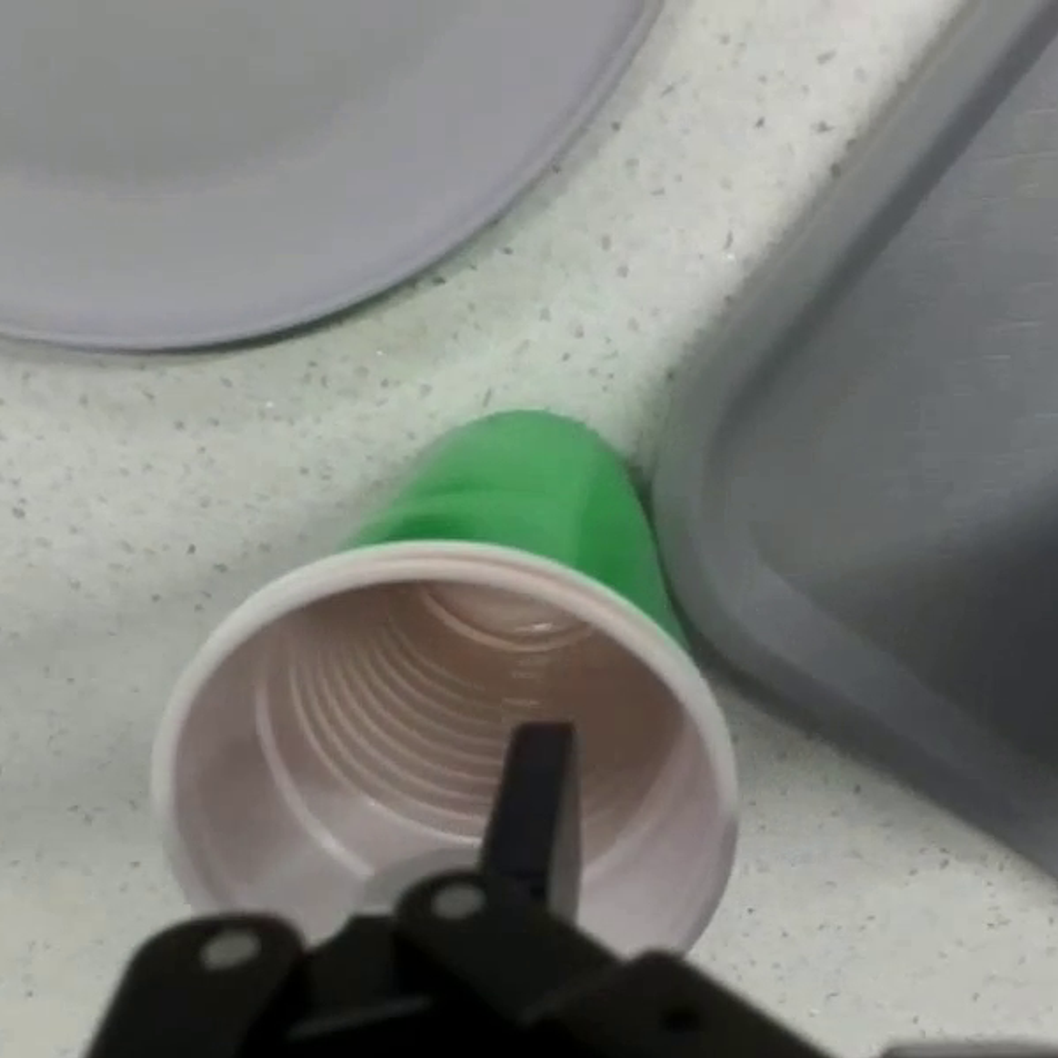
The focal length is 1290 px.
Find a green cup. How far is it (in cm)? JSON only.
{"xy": [479, 624], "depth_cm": 29.6}
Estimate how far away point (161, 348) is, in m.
0.295
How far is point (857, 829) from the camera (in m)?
0.365
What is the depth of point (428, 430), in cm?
31.1
